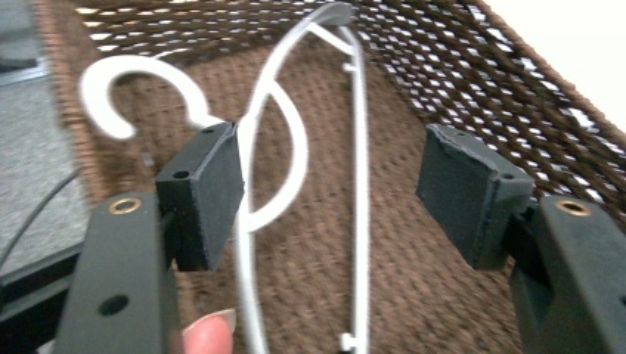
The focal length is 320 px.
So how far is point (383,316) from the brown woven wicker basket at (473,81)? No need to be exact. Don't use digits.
nineteen centimetres
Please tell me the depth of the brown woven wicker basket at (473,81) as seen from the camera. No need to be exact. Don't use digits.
twenty-five centimetres
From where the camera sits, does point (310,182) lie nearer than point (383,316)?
no
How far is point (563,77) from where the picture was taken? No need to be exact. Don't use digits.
twenty centimetres
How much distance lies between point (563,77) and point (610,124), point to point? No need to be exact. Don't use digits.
four centimetres
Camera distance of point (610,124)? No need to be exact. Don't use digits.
eighteen centimetres
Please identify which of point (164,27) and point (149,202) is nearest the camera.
point (149,202)
